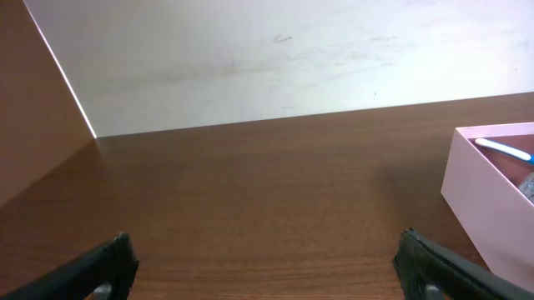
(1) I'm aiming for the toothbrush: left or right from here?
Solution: right
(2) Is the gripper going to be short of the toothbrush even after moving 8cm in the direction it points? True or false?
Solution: true
